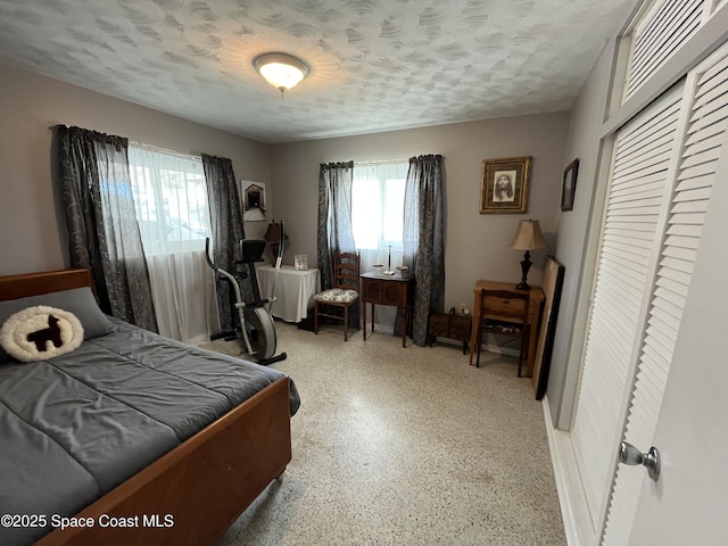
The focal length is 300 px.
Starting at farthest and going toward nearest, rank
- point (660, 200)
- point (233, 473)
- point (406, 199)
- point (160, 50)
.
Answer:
1. point (406, 199)
2. point (160, 50)
3. point (233, 473)
4. point (660, 200)

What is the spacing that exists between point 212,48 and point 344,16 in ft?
2.77

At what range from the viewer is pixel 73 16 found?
1.49m

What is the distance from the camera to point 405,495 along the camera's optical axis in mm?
1578

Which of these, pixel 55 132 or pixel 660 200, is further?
pixel 55 132

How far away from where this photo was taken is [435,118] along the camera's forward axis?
9.77ft

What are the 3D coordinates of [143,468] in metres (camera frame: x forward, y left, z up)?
(1.04, 0.77, -0.68)

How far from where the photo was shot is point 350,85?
2.26m

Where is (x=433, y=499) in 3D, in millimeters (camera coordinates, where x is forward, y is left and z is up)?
(1551, -364, -1181)

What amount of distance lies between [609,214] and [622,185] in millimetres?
199

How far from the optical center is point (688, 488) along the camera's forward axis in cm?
52

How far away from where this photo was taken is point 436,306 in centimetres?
341

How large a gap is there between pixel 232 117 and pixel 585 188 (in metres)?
3.11

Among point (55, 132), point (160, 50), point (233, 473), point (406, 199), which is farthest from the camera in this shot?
point (406, 199)

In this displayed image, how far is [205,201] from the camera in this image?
327cm

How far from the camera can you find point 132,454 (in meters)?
1.04

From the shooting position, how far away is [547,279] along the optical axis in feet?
8.57

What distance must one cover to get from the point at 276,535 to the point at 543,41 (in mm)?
2872

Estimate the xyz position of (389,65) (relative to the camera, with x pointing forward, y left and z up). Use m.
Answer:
(1.94, -0.17, 1.35)

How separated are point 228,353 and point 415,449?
86.0 inches

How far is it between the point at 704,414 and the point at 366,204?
3.33 meters

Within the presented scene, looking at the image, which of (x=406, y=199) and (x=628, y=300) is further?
(x=406, y=199)

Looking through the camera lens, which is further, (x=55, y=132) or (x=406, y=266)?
(x=406, y=266)
